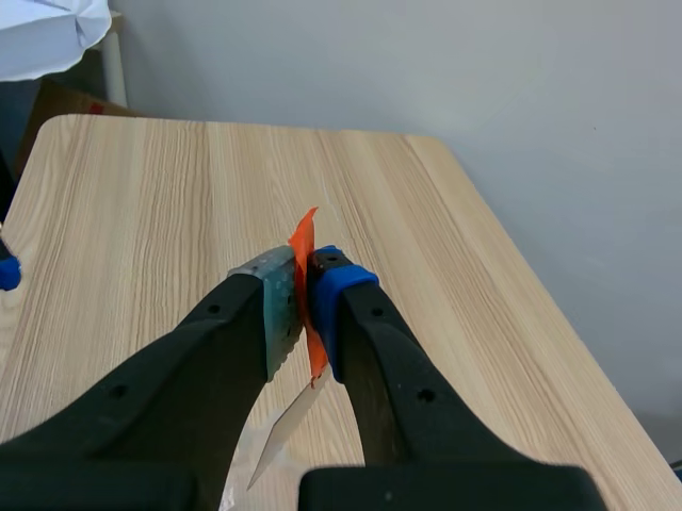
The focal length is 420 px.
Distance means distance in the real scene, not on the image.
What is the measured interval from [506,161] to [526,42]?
18.7cm

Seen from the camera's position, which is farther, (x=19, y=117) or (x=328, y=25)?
(x=19, y=117)

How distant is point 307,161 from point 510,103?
1.092 feet

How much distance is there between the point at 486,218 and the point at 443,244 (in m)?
0.10

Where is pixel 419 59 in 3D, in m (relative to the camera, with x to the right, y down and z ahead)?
(0.112, -0.304, 0.649)

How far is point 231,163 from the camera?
55.3cm

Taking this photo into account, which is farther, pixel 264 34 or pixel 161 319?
pixel 264 34

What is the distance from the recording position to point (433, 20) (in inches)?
23.94

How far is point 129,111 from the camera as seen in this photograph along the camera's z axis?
0.86 meters

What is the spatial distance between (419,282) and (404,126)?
1.166 feet

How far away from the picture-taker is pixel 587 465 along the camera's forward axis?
369 mm

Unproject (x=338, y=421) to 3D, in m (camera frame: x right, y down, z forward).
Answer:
(-0.008, 0.141, 0.349)

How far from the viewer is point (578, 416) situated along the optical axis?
0.40 m

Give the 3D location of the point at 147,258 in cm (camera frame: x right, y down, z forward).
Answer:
(-20.2, 0.5, 41.9)

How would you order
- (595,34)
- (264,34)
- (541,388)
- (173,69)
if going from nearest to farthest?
(541,388)
(595,34)
(264,34)
(173,69)

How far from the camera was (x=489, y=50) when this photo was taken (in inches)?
24.00

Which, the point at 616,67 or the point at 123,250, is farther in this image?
the point at 616,67

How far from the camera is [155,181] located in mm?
497

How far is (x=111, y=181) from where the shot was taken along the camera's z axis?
481mm

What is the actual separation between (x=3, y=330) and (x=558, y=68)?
722 millimetres

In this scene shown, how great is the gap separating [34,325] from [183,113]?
625 mm

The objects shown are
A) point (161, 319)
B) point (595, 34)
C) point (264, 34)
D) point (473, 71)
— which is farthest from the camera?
point (264, 34)

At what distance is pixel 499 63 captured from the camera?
616 millimetres
